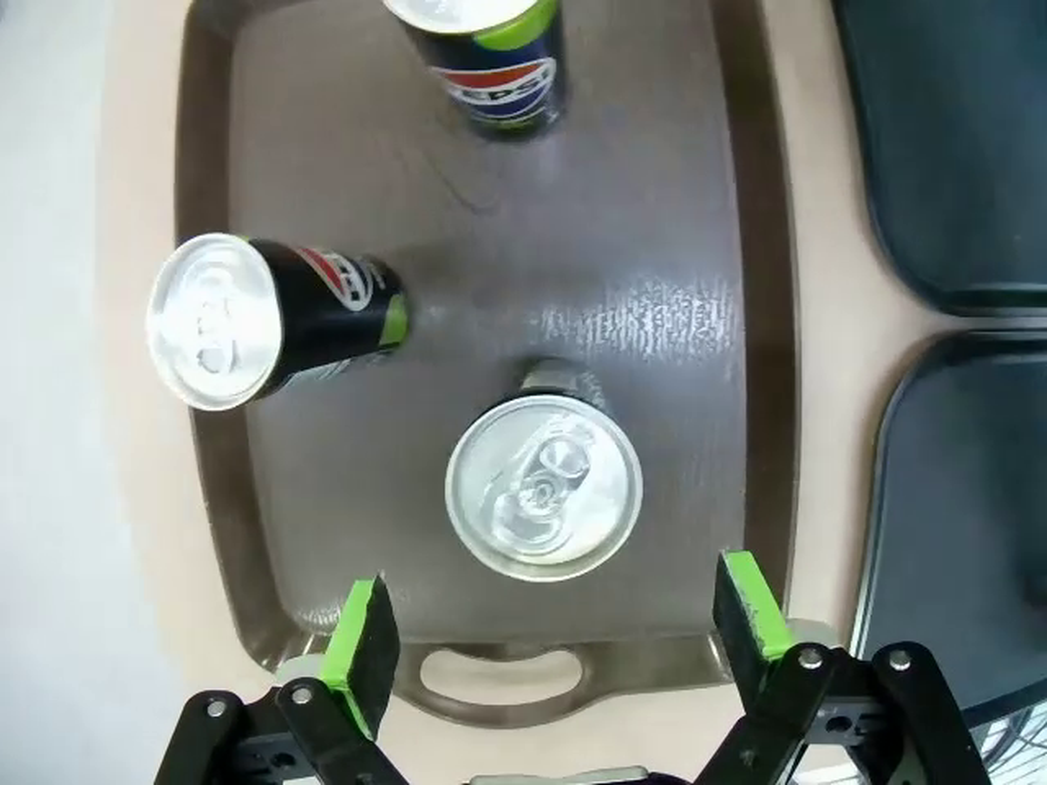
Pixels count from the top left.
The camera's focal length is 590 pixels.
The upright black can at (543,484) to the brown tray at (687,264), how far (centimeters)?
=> 15.0
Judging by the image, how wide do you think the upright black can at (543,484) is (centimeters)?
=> 5.2
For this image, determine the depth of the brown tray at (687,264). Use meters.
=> 0.253
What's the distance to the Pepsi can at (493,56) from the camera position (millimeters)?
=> 151
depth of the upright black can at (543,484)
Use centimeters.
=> 15.2
